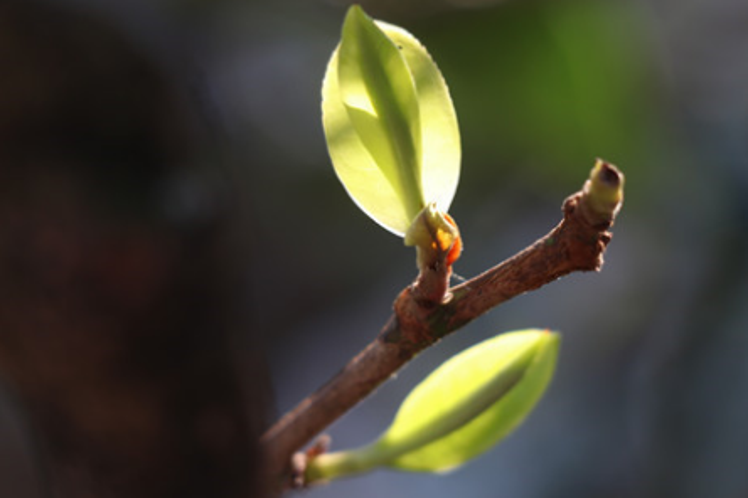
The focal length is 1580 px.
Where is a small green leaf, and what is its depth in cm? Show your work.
Location: (457, 407)
Edges: (309, 482), (558, 347)
Size in pixels = √((558 - 309)² + (482 - 347)²) = 283 px
Physical size ≈ 3.5 cm
Distance from the camera = focal length × physical size / size in pixels = 1580 × 3.5 / 283 = 19.5 cm
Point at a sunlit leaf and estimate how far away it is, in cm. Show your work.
Location: (390, 123)
Edges: (357, 7), (411, 222)
Size in pixels = √((411 - 357)² + (222 - 7)²) = 222 px
Physical size ≈ 2.5 cm
Distance from the camera = focal length × physical size / size in pixels = 1580 × 2.5 / 222 = 17.8 cm
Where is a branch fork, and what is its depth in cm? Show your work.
Location: (447, 308)
Edges: (265, 446), (622, 177)
Size in pixels = √((622 - 265)² + (446 - 177)²) = 447 px
Physical size ≈ 5.0 cm
Distance from the camera = focal length × physical size / size in pixels = 1580 × 5.0 / 447 = 17.7 cm
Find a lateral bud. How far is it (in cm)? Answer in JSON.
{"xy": [603, 192], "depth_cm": 16.4}
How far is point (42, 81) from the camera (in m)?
0.251
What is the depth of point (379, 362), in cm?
17.8
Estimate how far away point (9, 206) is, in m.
0.234
